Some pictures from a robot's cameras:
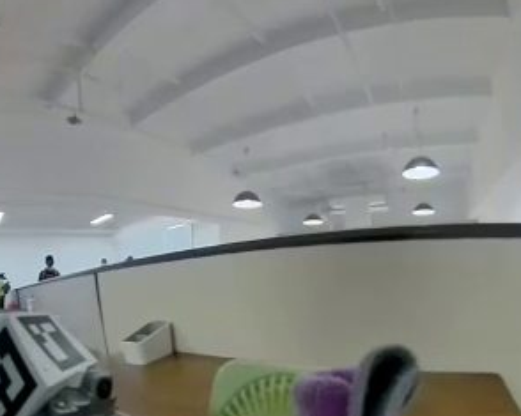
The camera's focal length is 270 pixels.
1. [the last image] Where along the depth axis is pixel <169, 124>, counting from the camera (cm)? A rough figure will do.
520
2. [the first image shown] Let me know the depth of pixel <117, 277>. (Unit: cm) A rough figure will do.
93
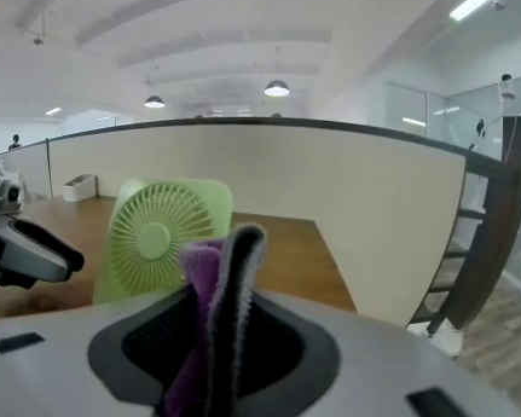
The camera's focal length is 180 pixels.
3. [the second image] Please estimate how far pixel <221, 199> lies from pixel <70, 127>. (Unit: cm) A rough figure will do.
696
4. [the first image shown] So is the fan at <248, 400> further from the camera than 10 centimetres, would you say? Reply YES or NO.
YES
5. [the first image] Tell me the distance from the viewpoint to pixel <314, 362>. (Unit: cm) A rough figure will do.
48
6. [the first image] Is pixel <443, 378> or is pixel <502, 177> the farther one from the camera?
pixel <502, 177>
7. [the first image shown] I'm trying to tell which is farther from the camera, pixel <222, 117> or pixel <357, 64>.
pixel <222, 117>
